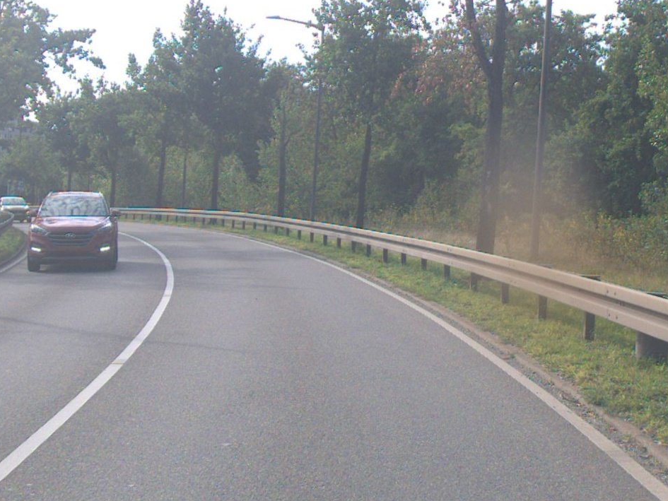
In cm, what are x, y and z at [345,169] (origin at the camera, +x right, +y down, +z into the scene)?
(62, -425, 6237)

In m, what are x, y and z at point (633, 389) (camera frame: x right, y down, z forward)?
(2.27, 1.00, 8.56)

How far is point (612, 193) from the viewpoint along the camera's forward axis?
1728 inches

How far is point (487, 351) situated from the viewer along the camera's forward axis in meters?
11.7

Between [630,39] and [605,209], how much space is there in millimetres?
6429

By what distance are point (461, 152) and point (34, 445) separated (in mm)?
48284

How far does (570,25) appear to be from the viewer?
56.0 m

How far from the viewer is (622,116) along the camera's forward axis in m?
43.5

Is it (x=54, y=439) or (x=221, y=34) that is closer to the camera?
(x=54, y=439)

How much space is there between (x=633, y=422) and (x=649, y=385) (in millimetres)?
1058

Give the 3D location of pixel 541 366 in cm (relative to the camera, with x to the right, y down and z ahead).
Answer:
(189, 100, 1036)

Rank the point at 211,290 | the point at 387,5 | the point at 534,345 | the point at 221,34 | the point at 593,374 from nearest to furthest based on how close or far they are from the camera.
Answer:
the point at 593,374, the point at 534,345, the point at 211,290, the point at 387,5, the point at 221,34

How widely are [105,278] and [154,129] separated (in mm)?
42804

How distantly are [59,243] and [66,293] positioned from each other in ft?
18.2

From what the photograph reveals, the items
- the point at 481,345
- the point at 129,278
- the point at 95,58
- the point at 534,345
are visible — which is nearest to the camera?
the point at 534,345

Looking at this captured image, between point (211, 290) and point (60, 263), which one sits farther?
point (60, 263)

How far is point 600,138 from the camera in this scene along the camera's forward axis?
5348 cm

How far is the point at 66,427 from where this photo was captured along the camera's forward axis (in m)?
8.06

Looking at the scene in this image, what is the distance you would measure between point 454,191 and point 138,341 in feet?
144

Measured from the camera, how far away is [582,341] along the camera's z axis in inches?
449

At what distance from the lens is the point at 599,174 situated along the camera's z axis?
4478cm

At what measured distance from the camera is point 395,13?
103 feet

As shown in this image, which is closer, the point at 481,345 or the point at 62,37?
the point at 481,345
